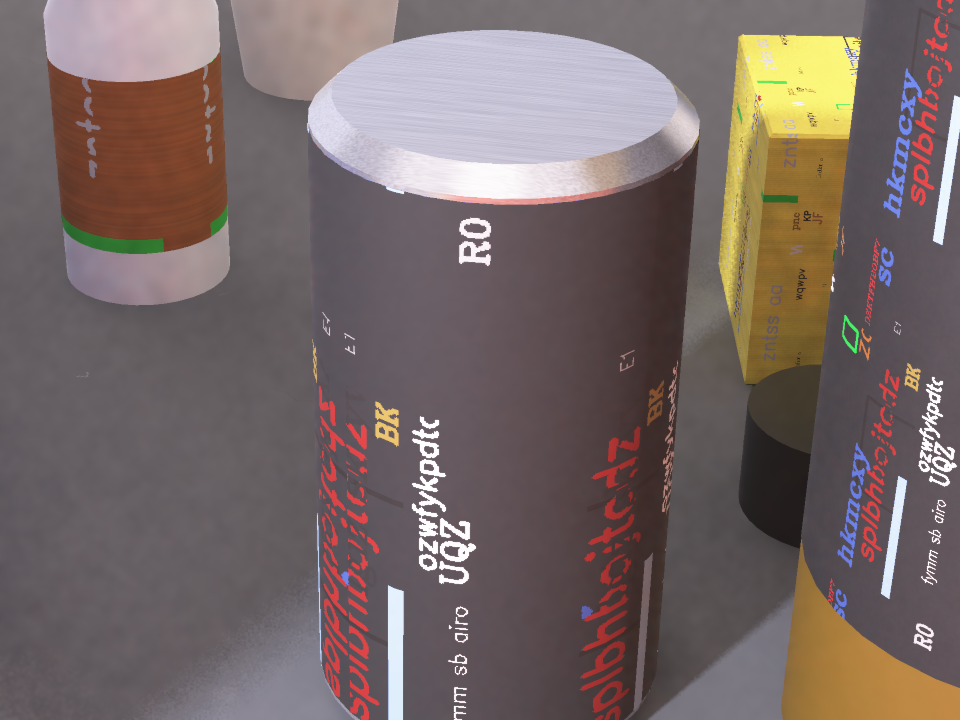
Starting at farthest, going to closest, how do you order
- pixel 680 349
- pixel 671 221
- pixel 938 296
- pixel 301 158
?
pixel 301 158 > pixel 680 349 > pixel 671 221 > pixel 938 296

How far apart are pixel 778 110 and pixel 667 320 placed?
0.15 m

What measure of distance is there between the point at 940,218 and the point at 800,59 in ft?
0.68

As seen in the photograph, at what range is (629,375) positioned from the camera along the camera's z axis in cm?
33.9

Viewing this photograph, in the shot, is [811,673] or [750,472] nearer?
[811,673]

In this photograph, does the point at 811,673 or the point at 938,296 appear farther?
the point at 811,673

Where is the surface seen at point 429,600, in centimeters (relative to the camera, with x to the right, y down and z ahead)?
(-0.9, 4.2, 35.5)

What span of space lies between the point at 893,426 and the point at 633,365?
1.73 inches

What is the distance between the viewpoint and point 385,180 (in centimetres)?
31.9

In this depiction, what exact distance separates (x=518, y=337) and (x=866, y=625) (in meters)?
0.08

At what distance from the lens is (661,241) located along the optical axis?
0.33 meters

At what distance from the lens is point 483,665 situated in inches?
14.15

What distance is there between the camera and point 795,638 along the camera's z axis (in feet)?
1.23

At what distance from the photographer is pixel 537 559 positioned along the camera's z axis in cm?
34.9

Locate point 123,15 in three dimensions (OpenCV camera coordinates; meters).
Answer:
(-0.086, -0.083, 0.490)

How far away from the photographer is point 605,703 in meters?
0.37

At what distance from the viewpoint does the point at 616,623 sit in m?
0.37
